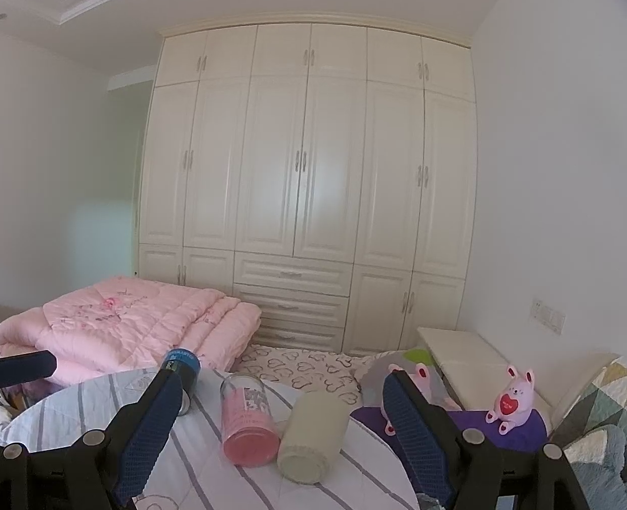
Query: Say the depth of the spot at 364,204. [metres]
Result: From the viewpoint of this photo, the spot at 364,204 is 1.94 m away.
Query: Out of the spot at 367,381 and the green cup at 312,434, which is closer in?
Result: From the camera's viewpoint, the closer of the spot at 367,381 and the green cup at 312,434 is the green cup at 312,434.
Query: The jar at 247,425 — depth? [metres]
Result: The jar at 247,425 is at a depth of 0.30 m.
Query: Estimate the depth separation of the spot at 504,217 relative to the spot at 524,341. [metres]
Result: Behind the spot at 524,341, at a greater camera distance, sits the spot at 504,217, by 0.34 m.
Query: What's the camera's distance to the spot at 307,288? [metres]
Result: In this image, the depth of the spot at 307,288 is roughly 2.01 m.
